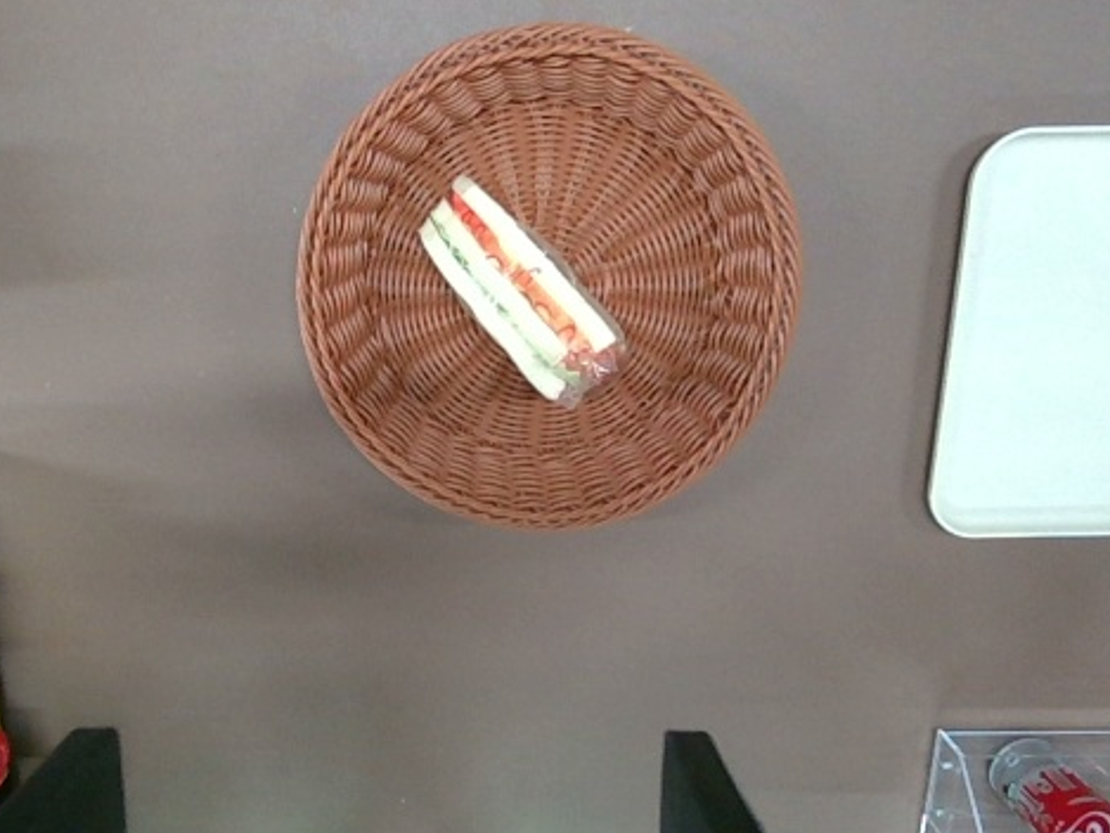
Would someone be mistaken to describe the sandwich as smaller than the basket at (415,379)?
no
Could a hand that only just wraps around the sandwich manage to wrap around the basket at (415,379)?
no
